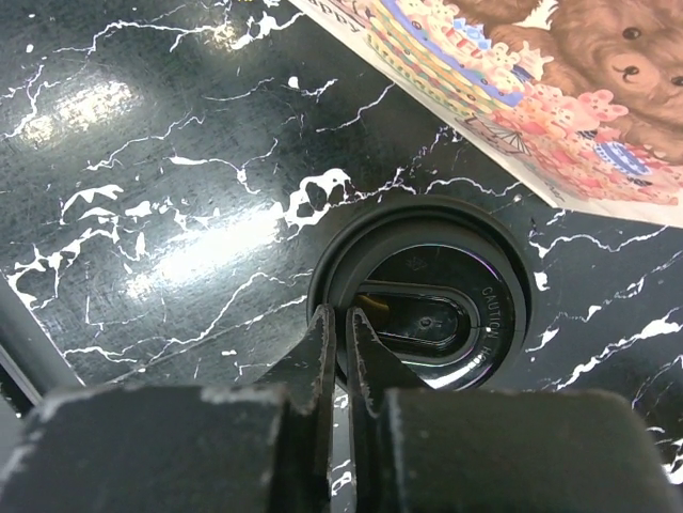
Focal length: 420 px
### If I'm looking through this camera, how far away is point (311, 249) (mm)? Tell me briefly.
The range from the camera to point (311, 249) is 249 millimetres.

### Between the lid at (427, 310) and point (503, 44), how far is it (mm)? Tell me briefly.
A string stretched from point (503, 44) to the lid at (427, 310) would measure 91 millimetres.

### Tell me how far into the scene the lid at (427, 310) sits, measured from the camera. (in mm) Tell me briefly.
In this image, the depth of the lid at (427, 310) is roughly 155 millimetres.

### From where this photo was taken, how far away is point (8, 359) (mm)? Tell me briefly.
In camera coordinates, point (8, 359) has a depth of 253 millimetres.

